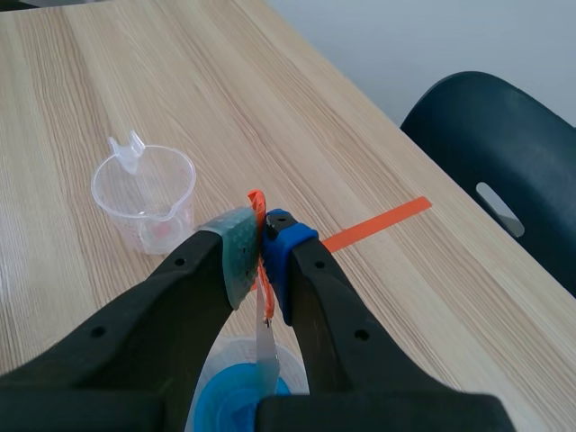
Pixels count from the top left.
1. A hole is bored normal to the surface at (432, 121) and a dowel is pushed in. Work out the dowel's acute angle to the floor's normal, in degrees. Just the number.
65
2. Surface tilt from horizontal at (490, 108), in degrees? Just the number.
45
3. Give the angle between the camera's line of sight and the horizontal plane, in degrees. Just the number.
53
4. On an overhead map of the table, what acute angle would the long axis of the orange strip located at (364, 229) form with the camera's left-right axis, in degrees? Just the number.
29
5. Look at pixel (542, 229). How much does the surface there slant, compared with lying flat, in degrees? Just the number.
83
